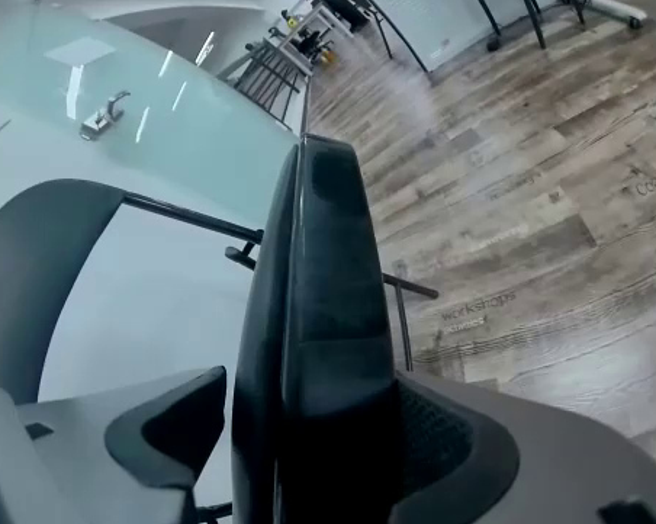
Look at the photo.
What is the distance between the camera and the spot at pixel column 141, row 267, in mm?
516
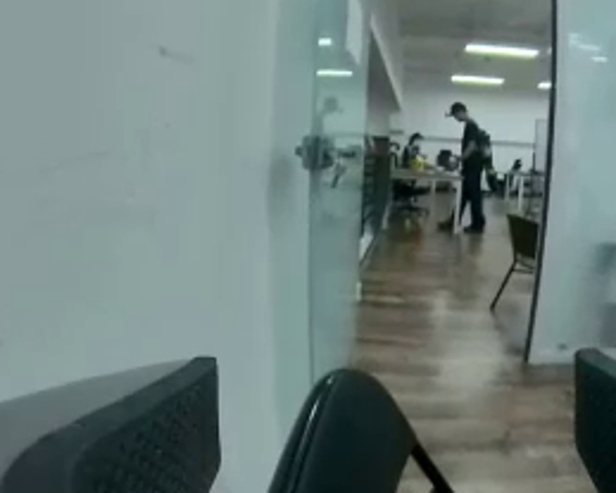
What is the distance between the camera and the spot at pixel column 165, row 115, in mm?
482
